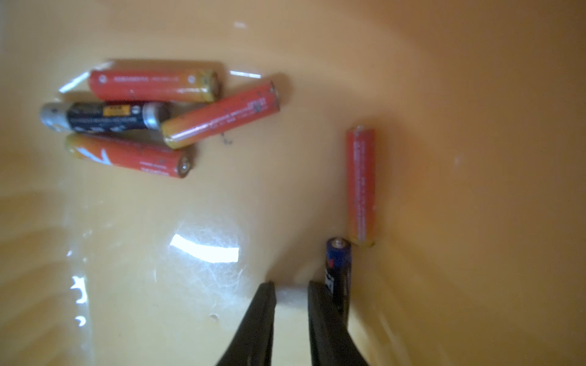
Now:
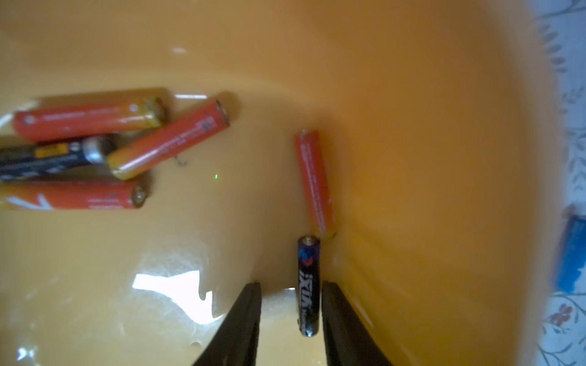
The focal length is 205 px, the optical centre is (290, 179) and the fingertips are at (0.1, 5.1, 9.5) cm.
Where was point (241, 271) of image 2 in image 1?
[268, 258]
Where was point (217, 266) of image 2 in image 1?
[245, 249]
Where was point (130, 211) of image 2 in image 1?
[175, 179]
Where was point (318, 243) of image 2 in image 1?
[348, 248]
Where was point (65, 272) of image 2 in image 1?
[115, 222]
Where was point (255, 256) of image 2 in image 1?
[286, 246]
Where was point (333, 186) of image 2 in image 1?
[381, 192]
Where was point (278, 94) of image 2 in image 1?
[336, 82]
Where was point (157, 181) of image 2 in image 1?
[202, 155]
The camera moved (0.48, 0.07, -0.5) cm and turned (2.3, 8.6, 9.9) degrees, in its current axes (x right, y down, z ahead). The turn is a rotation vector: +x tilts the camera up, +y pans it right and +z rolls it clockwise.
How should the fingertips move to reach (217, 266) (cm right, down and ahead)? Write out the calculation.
Match in image 1: (245, 249)
Lens distortion: small
With the camera's turn undone = (245, 249) rotated by (-2.3, -8.6, -9.9) degrees = (225, 271)
Shift in x = 225 − 217 = 8 px, too small to triangulate
Depth by eye ≈ 9.4 cm
Right of the camera ≈ -3.3 cm
Down from the camera ≈ 3.7 cm
From the fingertips = (right, down, depth) − fingertips = (-3.3, 3.7, 9.4) − (0.1, 5.1, 9.5) = (-3.4, -1.4, -0.1) cm
If I closed now, would that point be between the fingertips? maybe
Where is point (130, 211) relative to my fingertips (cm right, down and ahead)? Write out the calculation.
Match in image 1: (175, 179)
Lens distortion: small
With the camera's turn undone = (175, 179) rotated by (-2.3, -8.6, -9.9) degrees = (133, 212)
Shift in x = 133 − 130 = 3 px, too small to triangulate
Depth by eye ≈ 8.4 cm
Right of the camera = (x − centre x) × depth ÷ focal length = (130 − 290) × 8.4 ÷ 205 = -6.6 cm
Down from the camera = (y − centre y) × depth ÷ focal length = (211 − 179) × 8.4 ÷ 205 = 1.3 cm
From the fingertips = (right, down, depth) − fingertips = (-6.6, 1.3, 8.4) − (0.1, 5.1, 9.5) = (-6.7, -3.8, -1.1) cm
If I closed now, would that point be between the fingertips? no
